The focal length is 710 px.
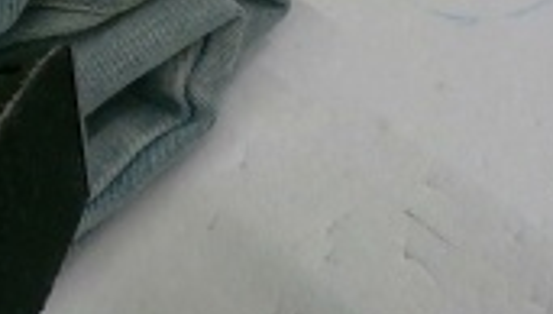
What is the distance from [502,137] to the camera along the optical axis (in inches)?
7.38

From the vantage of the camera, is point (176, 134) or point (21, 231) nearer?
point (21, 231)

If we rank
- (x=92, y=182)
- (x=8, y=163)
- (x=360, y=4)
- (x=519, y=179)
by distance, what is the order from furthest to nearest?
(x=360, y=4) → (x=519, y=179) → (x=92, y=182) → (x=8, y=163)

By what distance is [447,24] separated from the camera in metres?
0.211

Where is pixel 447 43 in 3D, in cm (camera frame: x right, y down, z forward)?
(5.1, -3.4, 20.7)

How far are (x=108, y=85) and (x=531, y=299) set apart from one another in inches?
4.23

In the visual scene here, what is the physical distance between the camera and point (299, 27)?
0.686ft

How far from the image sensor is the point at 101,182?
0.522 ft

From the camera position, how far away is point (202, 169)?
18.0 cm

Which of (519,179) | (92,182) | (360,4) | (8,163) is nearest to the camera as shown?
(8,163)

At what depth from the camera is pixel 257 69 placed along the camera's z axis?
0.655 ft

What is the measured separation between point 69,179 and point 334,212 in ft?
0.275

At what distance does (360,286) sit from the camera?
163 millimetres

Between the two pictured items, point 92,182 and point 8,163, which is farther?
point 92,182

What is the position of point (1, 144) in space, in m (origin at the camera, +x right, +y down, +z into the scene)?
(-0.032, -0.002, 0.082)

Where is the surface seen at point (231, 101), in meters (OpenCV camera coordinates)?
(-0.012, -0.015, 0.193)

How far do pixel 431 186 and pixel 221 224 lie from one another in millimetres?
54

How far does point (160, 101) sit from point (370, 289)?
6.8 centimetres

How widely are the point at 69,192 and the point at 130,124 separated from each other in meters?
0.067

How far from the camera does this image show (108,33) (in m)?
0.157

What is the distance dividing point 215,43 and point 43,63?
0.260 feet

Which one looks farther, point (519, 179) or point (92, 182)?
point (519, 179)

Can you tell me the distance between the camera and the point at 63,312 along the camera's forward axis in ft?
0.517
